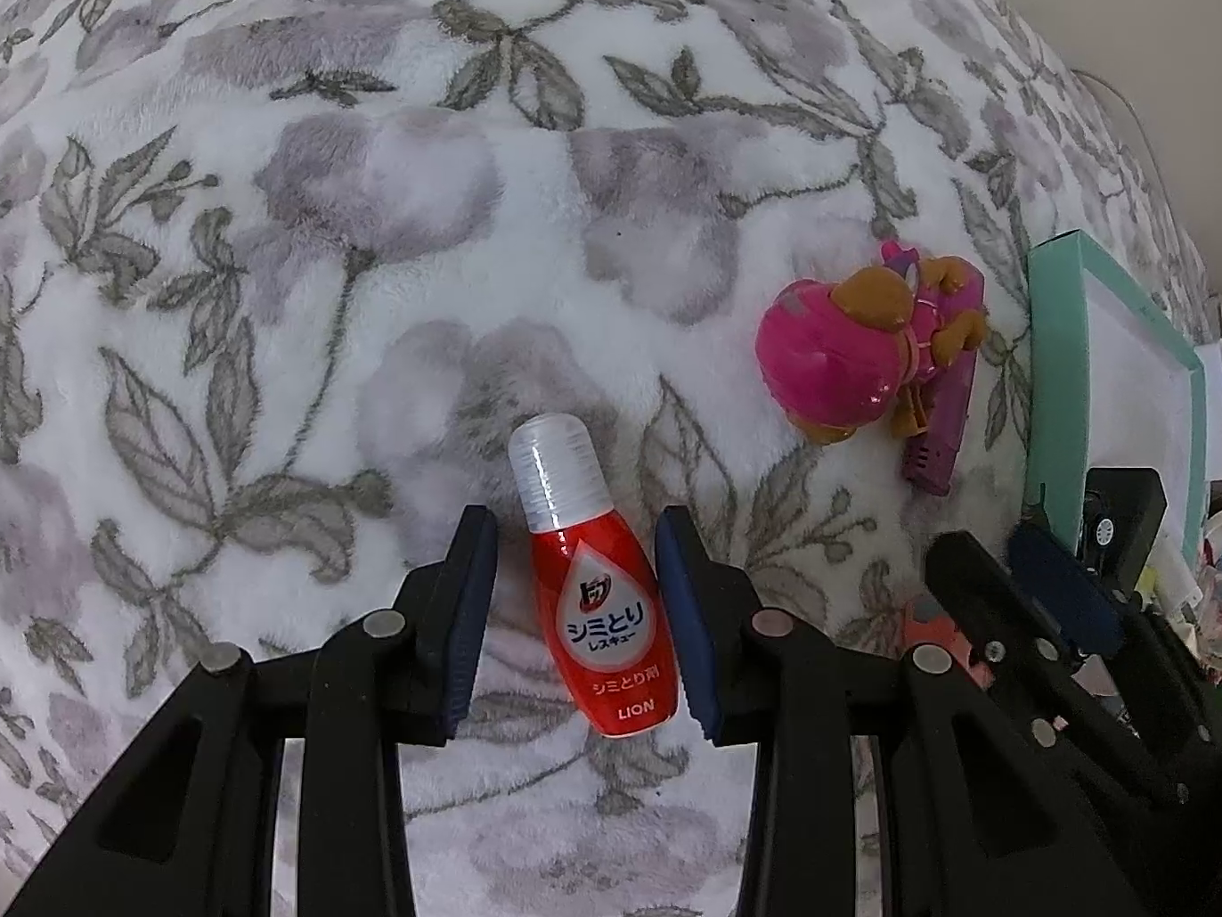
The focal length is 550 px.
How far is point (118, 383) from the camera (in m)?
0.111
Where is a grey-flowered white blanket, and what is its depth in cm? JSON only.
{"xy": [338, 125], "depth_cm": 12.9}
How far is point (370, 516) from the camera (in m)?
0.120
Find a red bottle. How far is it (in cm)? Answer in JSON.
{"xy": [599, 608], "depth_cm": 10.5}
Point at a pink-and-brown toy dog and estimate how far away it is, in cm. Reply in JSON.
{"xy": [851, 350], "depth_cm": 10.9}
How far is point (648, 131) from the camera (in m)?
0.141
